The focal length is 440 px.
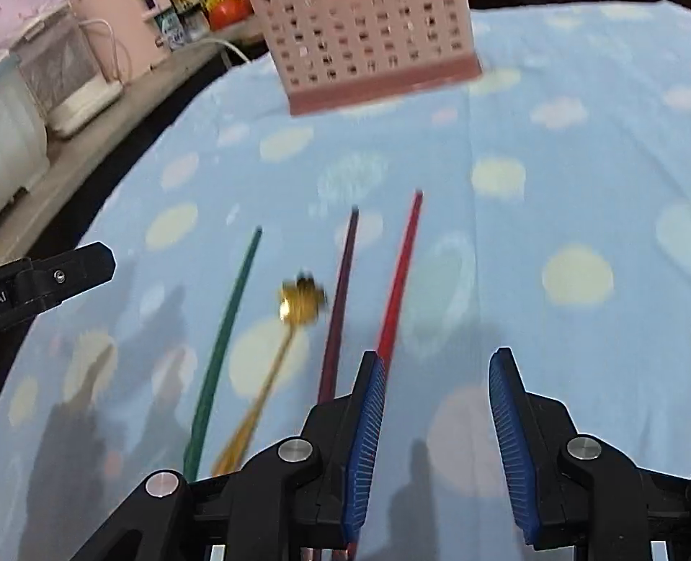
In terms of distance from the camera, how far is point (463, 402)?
171 mm

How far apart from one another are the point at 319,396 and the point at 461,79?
29.6 cm

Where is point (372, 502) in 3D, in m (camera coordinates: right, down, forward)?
(0.007, 0.085, 0.157)

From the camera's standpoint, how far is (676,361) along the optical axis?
14.1cm

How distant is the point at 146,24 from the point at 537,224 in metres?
0.830

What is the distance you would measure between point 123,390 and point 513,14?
0.552 meters

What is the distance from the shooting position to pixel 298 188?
0.312m

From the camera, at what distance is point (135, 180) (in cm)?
44.5

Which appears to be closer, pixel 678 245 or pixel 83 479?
pixel 678 245

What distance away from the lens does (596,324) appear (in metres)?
0.167

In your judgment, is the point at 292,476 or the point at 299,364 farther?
the point at 299,364

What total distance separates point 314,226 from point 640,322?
0.194 meters

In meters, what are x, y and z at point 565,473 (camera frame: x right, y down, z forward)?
(0.038, 0.036, 0.069)

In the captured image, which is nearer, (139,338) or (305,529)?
(305,529)

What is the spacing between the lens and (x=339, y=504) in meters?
0.071

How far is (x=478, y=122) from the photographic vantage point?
29.3 cm

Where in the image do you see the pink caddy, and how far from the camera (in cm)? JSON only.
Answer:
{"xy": [368, 15], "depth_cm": 32.3}

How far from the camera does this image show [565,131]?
25.5cm
